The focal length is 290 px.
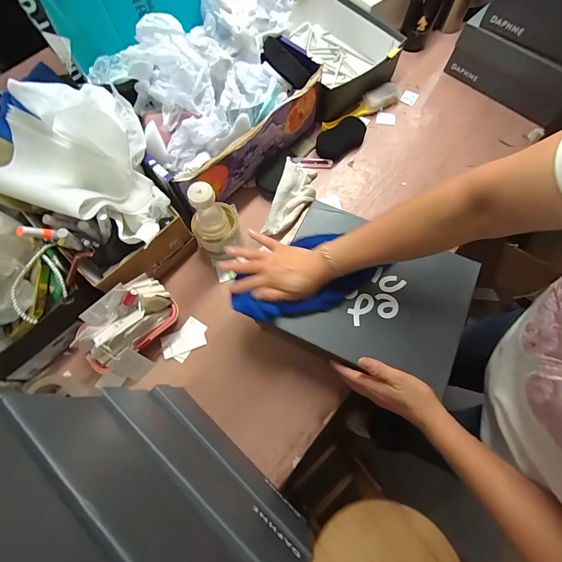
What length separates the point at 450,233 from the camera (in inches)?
13.72

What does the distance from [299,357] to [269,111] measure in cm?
47.0

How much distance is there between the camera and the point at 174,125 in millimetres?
533

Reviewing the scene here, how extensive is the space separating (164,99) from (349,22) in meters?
0.586

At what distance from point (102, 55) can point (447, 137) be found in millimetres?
764

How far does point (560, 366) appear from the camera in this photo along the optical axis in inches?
9.74

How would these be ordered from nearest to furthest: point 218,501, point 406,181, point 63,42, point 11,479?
point 11,479, point 218,501, point 63,42, point 406,181

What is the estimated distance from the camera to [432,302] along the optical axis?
478 millimetres

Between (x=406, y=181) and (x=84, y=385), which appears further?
(x=406, y=181)

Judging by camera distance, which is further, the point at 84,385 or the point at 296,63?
the point at 296,63

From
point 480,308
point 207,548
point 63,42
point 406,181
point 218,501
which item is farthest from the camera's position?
point 480,308

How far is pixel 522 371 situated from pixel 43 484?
426 millimetres

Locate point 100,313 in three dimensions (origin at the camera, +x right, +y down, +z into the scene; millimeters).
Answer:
(-310, 56, 504)

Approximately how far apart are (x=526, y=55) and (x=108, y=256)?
3.270 ft

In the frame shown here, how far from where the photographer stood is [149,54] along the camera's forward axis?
0.479m

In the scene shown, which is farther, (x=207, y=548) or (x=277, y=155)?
(x=277, y=155)

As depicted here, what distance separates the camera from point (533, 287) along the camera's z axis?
963 mm

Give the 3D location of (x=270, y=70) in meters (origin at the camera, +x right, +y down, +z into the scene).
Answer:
(-0.022, -0.422, 0.588)

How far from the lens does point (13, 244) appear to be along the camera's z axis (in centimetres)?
44.5

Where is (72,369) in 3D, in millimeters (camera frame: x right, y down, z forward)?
(-403, 172, 567)

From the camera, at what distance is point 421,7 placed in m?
0.726

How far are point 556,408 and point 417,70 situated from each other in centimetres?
86.0

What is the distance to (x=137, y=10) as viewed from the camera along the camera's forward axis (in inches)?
20.94
